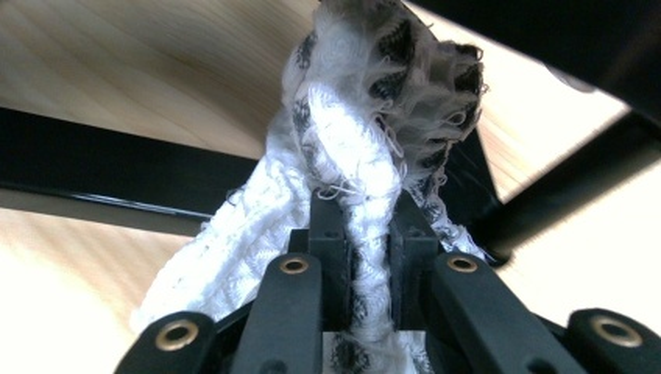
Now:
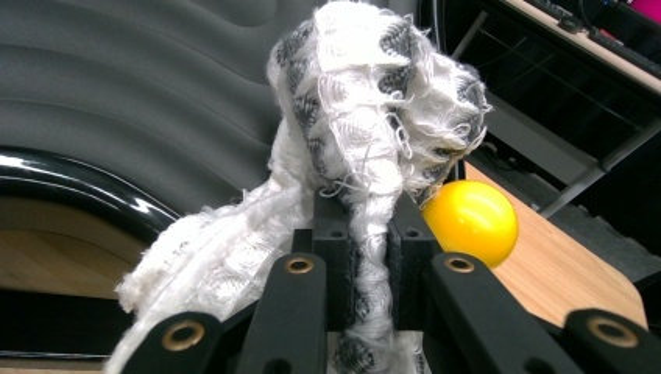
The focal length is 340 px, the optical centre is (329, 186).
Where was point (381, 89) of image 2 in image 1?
moved
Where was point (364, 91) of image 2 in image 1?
moved
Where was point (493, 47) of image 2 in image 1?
out of view
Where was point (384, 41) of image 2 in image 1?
moved
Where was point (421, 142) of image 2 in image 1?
moved
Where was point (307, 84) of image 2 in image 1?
moved
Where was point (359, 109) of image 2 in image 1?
moved
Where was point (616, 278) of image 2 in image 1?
out of view
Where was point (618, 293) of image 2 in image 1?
out of view
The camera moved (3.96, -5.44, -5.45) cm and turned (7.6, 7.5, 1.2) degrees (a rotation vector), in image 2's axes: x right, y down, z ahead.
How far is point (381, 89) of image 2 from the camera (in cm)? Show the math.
Same point in image 1: it moved, so can't triangulate
Depth ≈ 8.7 cm
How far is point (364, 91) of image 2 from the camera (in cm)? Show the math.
Same point in image 1: it moved, so can't triangulate
Depth ≈ 8.5 cm
